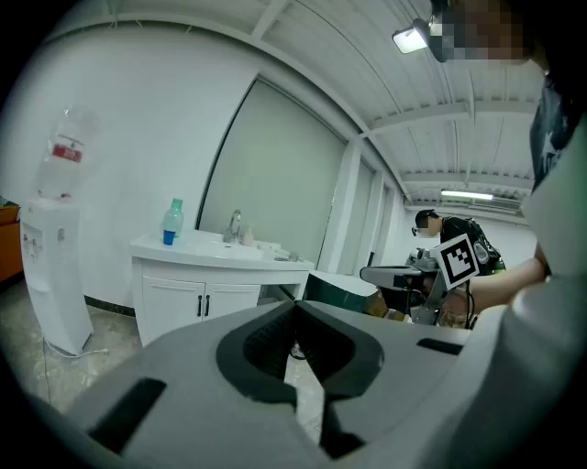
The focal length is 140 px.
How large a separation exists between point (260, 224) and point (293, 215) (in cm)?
40.8

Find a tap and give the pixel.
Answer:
(235, 223)

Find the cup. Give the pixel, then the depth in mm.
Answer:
(168, 237), 555 mm

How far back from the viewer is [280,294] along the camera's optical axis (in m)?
1.079

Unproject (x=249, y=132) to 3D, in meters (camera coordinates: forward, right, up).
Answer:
(1.113, -0.419, 0.969)

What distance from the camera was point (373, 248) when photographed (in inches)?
114.24

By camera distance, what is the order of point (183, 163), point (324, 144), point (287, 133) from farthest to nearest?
point (324, 144)
point (287, 133)
point (183, 163)

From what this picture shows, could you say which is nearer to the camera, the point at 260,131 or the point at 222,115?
the point at 222,115

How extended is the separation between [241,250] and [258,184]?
0.678 metres

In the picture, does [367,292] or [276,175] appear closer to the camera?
[367,292]

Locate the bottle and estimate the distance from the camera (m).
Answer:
[172,215], 0.688 m

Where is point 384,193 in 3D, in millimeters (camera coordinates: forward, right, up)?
(2835, 2122, 938)

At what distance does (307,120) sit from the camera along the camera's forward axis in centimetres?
144.8

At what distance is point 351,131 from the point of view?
169.8 centimetres

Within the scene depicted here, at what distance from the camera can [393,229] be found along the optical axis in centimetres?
304.0

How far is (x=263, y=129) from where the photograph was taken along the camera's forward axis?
118.0cm

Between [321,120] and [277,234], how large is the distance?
1650 mm

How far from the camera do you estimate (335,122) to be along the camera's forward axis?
1578 mm

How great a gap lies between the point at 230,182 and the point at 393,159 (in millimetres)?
2970

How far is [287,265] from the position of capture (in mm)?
814
